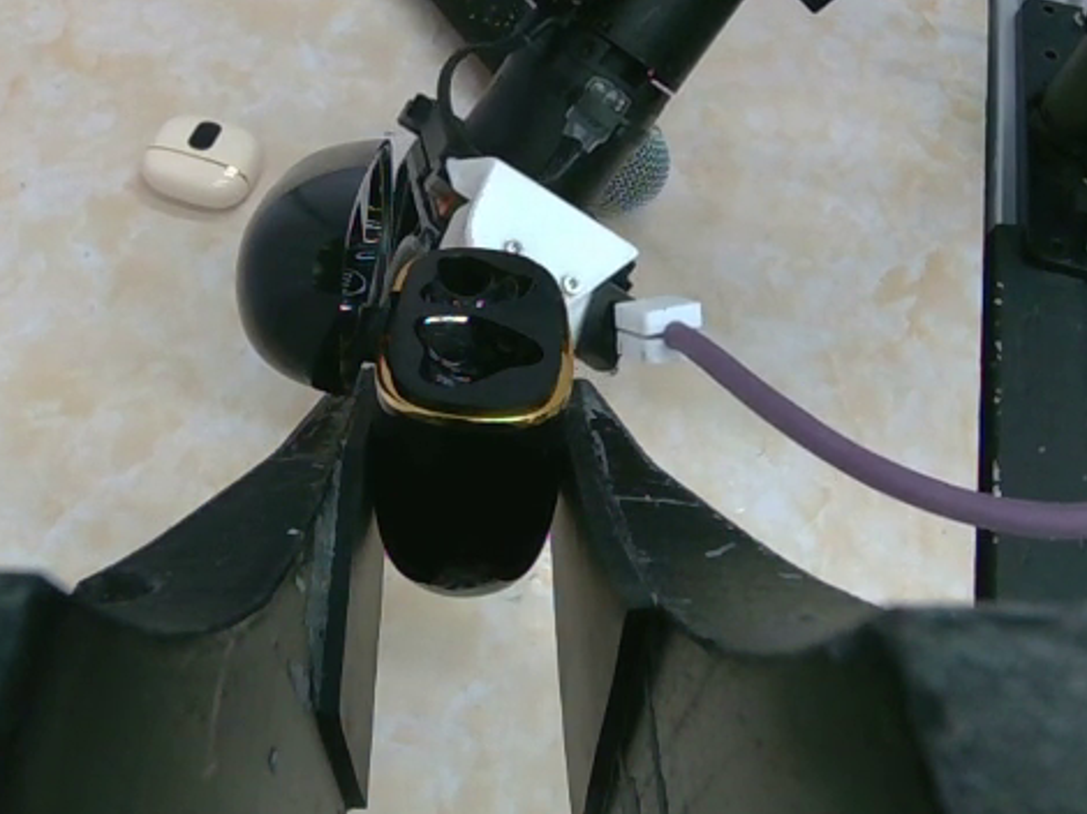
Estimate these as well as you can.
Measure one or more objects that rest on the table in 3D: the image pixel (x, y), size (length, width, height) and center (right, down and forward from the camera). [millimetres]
white computer mouse: [195, 160], [51, 38, 24], [-161, -111, 457] mm

